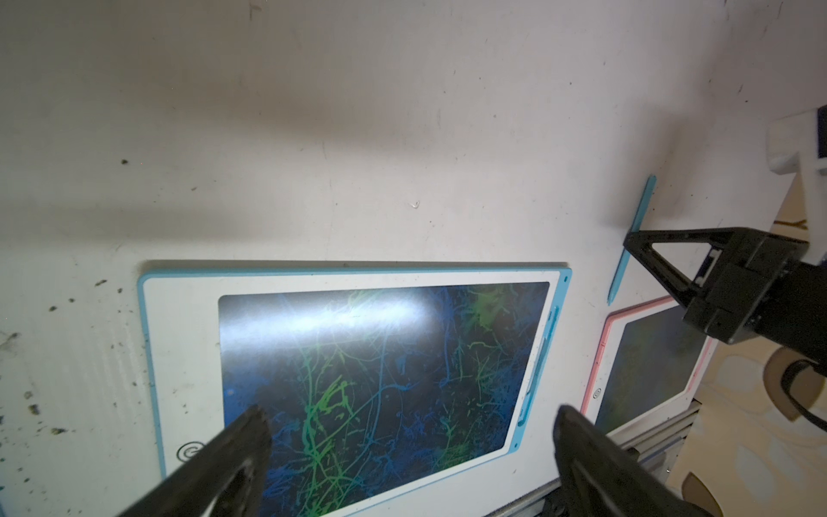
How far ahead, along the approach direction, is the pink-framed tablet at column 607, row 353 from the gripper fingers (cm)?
about 18.2 cm
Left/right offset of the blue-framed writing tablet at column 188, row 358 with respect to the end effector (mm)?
112 mm to the left
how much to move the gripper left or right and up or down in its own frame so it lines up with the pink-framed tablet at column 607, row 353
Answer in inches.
8.7 in to the right and 5.9 in down
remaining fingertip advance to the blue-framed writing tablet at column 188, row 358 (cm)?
about 4.6 cm
